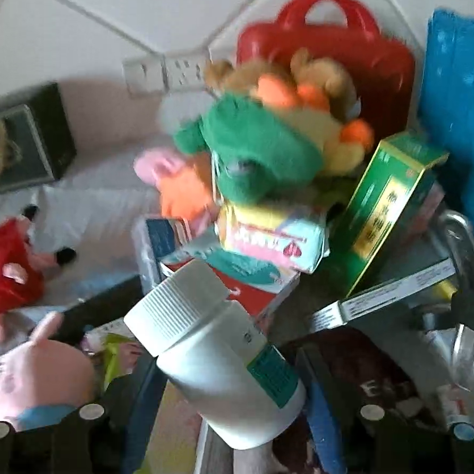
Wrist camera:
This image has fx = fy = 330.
The white pill bottle is roughly 31 millimeters across.
Measured in 3D, the distance from the red case located at (379, 63) to the green medicine box located at (396, 180) is 284 millimeters.
In camera coordinates, the white pill bottle has a depth of 90 millimeters.
